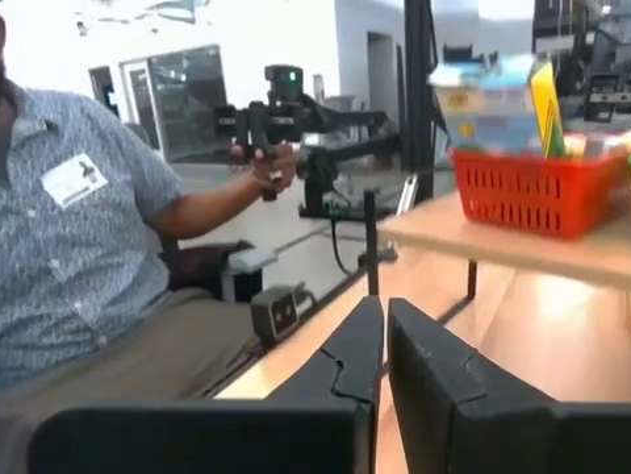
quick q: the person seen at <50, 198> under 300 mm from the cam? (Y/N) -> N.
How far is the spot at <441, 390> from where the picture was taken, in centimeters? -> 6 cm.
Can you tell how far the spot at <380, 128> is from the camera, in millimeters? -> 1000 mm.
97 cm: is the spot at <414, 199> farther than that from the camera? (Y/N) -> N.
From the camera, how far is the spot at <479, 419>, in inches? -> 2 in.
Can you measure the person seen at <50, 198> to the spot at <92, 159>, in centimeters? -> 10 cm.
